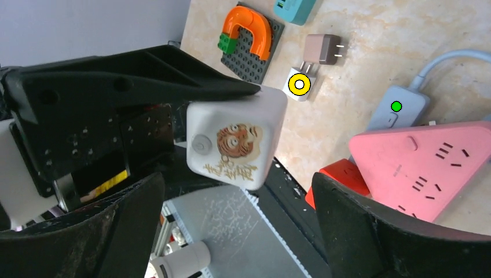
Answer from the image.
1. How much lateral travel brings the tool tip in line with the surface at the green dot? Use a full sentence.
Centering the tool tip on the surface at the green dot calls for a sideways translation of 18.2 cm right.
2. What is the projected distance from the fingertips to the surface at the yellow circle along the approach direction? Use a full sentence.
Moving straight along its axis, the tool tip reaches the level of the surface at the yellow circle after 24.3 cm.
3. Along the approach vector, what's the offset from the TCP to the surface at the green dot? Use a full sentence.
In the pointing direction, the distance still to close between the jaws and the surface at the green dot is 13.9 cm.
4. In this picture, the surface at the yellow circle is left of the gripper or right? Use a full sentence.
To center on the surface at the yellow circle, the arm must translate right.
